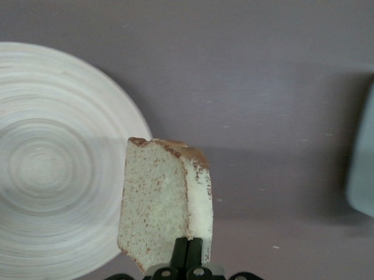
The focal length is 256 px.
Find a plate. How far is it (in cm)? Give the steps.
Position in the image: (45, 165)
Edge pixels: (72, 57), (72, 278)
Apparent size = 278 - 57 = 221 px
Physical size: about 29.4 cm
Depth = focal length * physical size / apparent size = 256 * 29.4 / 221 = 34.1 cm
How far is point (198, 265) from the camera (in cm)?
12.7
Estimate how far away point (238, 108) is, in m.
0.392
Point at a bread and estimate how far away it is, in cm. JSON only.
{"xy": [160, 197], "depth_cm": 17.0}
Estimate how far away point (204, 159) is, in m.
0.161
